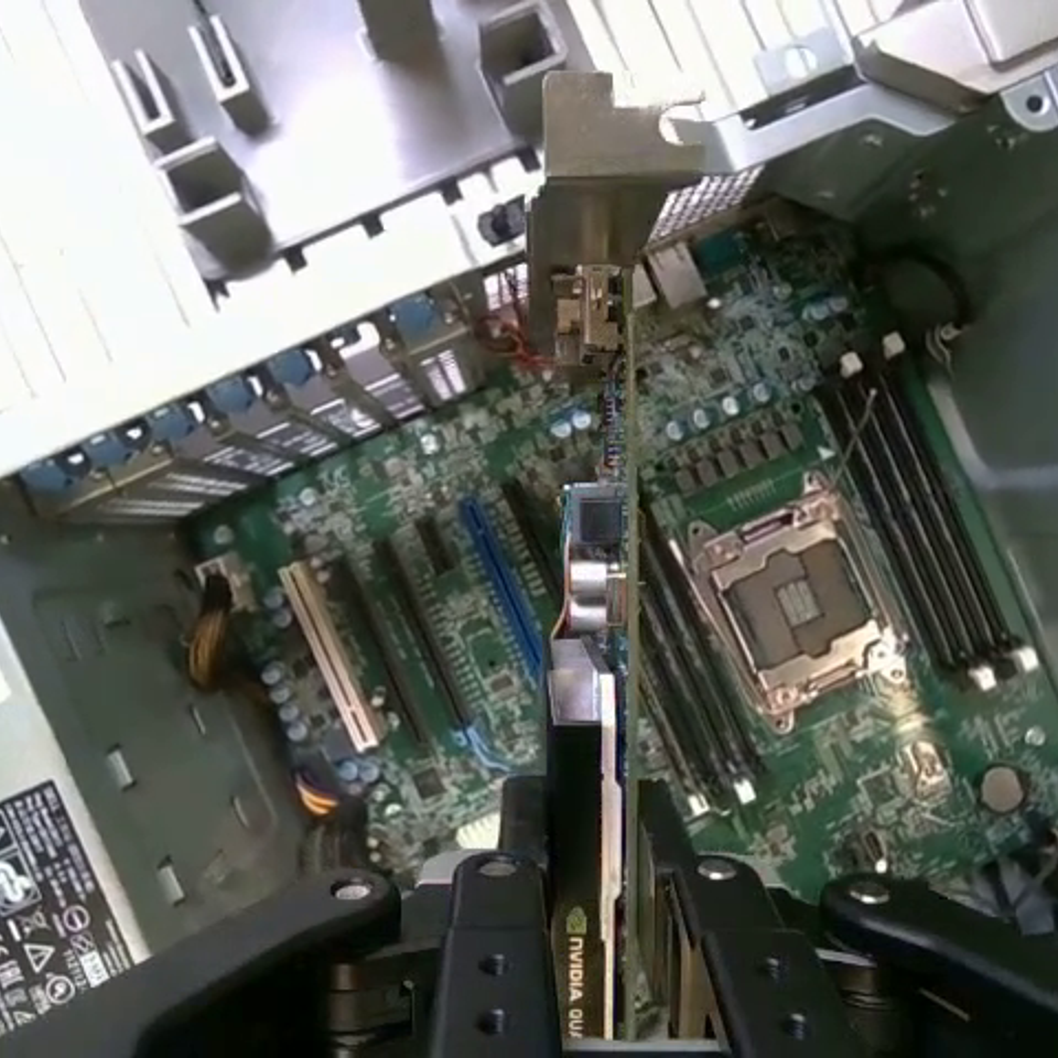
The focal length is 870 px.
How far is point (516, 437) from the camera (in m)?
0.38
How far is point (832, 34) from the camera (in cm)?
25.0
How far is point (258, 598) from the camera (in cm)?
38.1
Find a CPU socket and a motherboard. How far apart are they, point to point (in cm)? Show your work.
CPU socket: at (792, 594), depth ≈ 38.3 cm
Motherboard: at (849, 706), depth ≈ 38.5 cm
Offset across the image ≈ 5.6 cm
Depth offset = 38.5 - 38.3 = 0.2 cm
Straight-line distance = √(offset across the image² + depth offset²) = √(5.6² + 0.2²) = 5.6 cm
